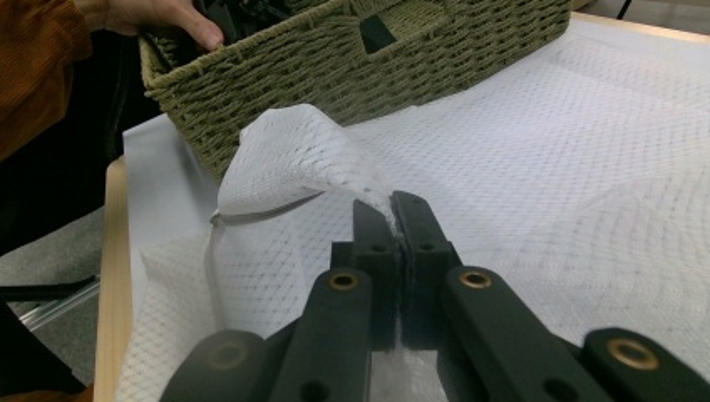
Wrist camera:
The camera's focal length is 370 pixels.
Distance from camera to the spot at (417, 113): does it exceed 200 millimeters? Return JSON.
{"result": true}
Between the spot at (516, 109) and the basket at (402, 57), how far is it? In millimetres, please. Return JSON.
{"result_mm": 106}
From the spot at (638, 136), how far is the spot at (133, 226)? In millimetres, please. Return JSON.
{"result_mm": 417}
